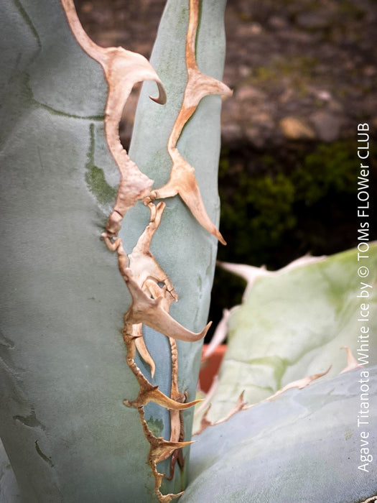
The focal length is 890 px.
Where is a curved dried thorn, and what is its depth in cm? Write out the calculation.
Position in the image: (156, 313)
Edge pixels: (122, 274), (194, 341)
Apparent span = √((194 − 122)² + (341 − 274)²) = 98 px
Physical span ≈ 3.7 cm
Distance = focal length × physical span ÷ apparent span = 890 × 3.7 ÷ 98 = 33.6 cm
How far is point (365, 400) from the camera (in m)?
0.38
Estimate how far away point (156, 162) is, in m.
0.40
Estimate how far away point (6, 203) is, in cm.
32.7
